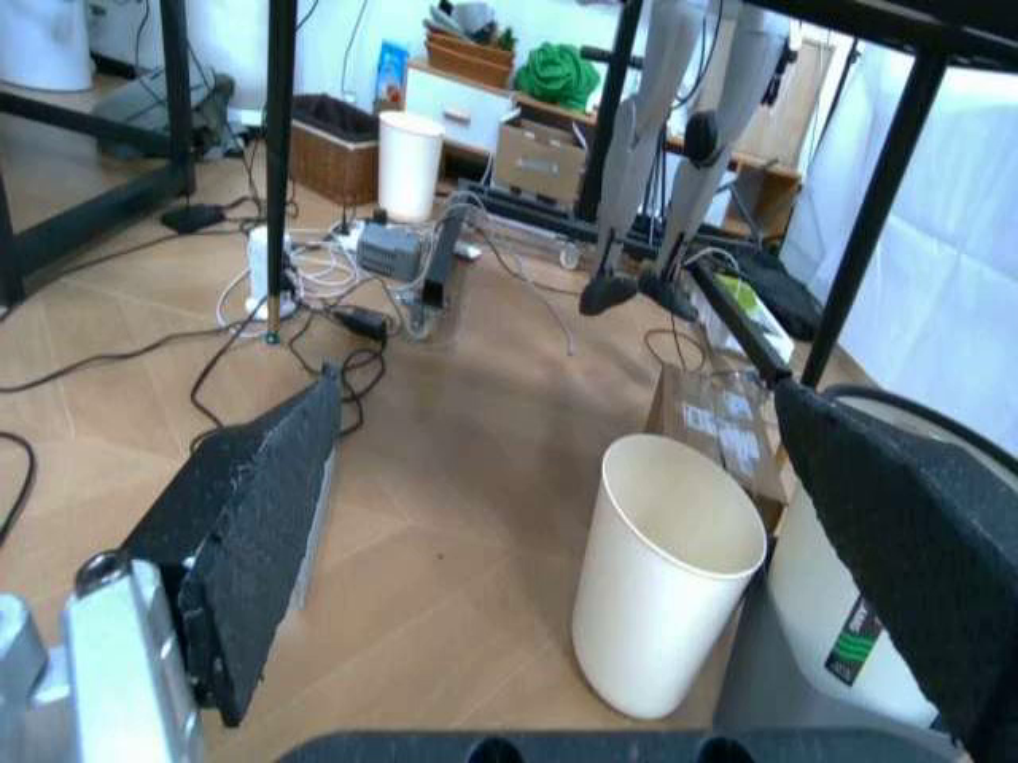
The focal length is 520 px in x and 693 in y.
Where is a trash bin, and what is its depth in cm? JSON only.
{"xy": [679, 588], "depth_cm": 61.5}
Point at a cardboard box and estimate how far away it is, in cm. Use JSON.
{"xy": [705, 412], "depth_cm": 99.8}
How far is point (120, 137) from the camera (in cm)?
163.4
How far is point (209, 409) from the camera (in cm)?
101.1
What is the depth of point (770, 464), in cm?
90.5
